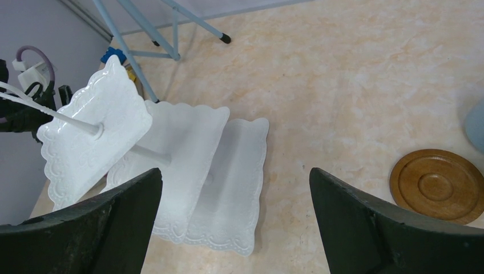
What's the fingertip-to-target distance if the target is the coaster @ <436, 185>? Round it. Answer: The coaster @ <436, 185> is 34 cm away.
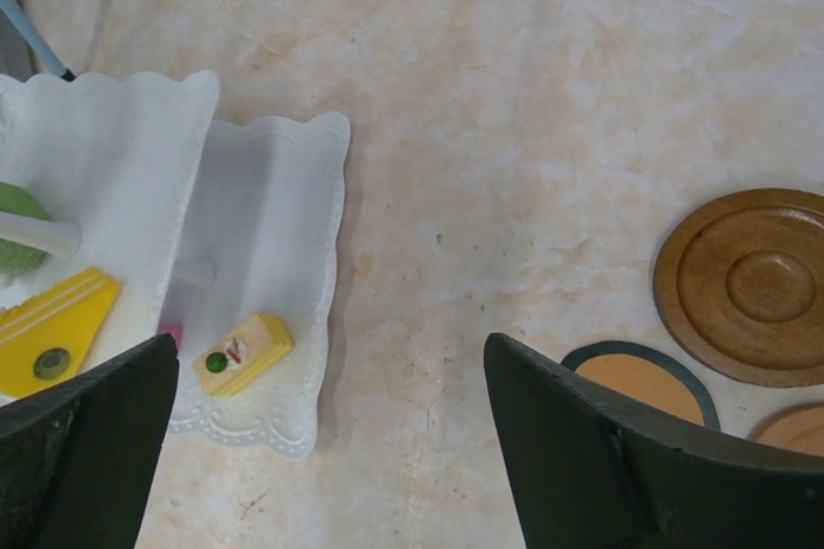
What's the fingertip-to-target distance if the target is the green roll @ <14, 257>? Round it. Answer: The green roll @ <14, 257> is 23 cm away.
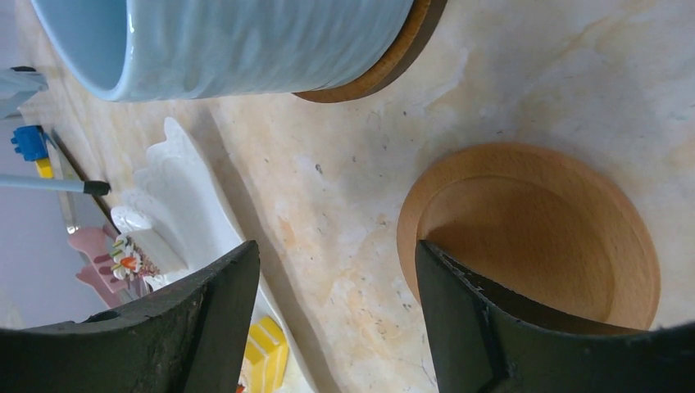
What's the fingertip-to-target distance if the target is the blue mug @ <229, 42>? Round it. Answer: The blue mug @ <229, 42> is 9 cm away.
